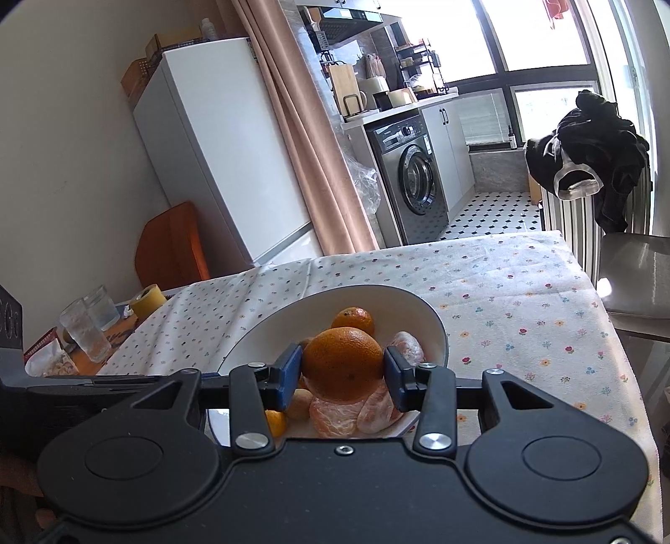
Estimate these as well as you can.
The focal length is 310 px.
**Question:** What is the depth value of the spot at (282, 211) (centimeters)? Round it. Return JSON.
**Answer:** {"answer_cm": 117}

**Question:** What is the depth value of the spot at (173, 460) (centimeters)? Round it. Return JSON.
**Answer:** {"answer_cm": 5}

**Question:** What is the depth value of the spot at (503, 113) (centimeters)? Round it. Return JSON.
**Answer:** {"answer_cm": 206}

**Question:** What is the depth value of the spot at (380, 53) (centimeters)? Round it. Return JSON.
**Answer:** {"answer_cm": 223}

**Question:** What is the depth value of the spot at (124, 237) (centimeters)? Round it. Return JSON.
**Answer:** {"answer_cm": 116}

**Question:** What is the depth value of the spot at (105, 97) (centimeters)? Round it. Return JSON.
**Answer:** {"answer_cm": 96}

